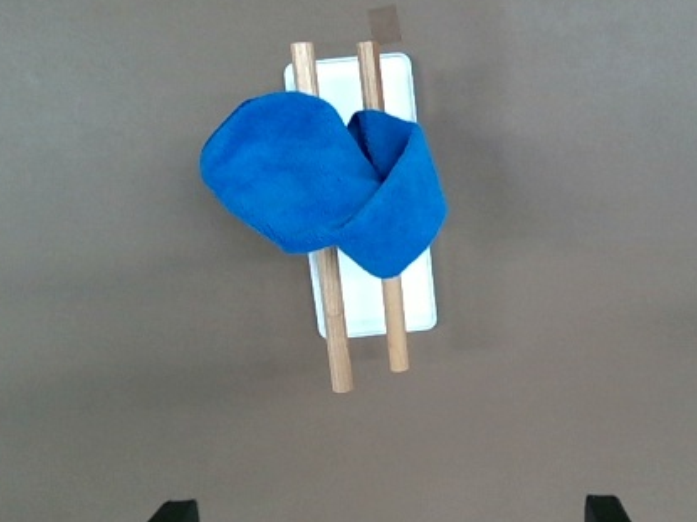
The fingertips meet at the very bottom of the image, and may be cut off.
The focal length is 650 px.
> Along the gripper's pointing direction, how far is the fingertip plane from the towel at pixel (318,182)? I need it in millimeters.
236
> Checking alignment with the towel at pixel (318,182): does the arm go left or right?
left
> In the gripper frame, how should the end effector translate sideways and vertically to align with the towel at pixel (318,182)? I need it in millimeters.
left: 61 / up: 91
